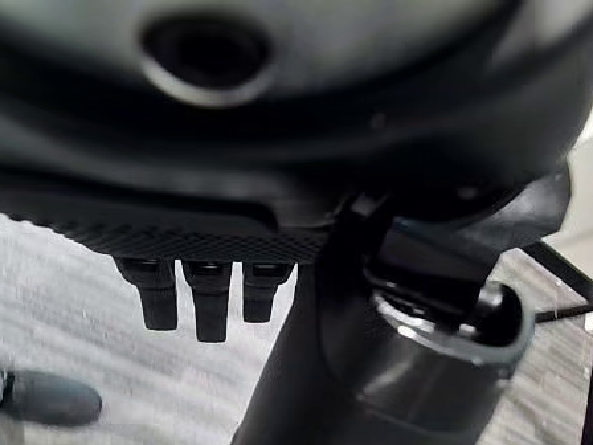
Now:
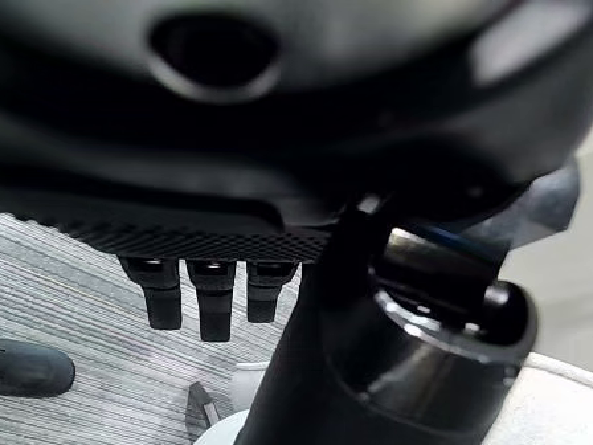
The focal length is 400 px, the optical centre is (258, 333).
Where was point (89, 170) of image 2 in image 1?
on the gripper
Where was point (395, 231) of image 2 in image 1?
moved
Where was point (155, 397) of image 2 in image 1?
out of view
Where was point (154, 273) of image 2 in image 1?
on the gripper
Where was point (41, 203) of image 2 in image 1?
on the gripper
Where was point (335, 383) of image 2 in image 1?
on the gripper
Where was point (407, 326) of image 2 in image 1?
moved
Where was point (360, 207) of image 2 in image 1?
on the gripper
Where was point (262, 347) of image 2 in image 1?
out of view
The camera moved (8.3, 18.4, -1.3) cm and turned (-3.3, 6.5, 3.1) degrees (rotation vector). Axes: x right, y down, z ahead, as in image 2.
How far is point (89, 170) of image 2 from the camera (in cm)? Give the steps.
In image 1: it moves with the camera, so can't triangulate
Estimated depth ~ 5.7 cm
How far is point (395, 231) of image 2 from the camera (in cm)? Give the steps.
In image 1: it moved, so can't triangulate
Estimated depth ~ 6.7 cm
